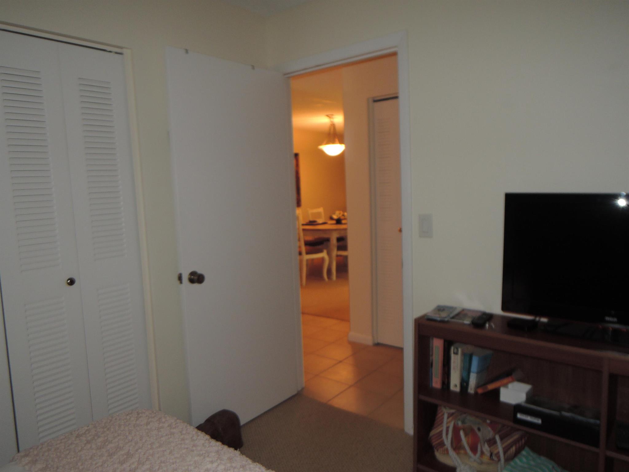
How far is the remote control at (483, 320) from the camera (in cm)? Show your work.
Opposite edges: (473, 327), (491, 313)
Physical size across the view ≈ 9.8 cm
Size in pixels = √((491 − 473)² + (327 − 313)²) = 23 px
Focal length ≈ 440 px
Distance from the camera = focal length × physical size / size in pixels = 440 × 9.8 / 23 = 187.5 cm
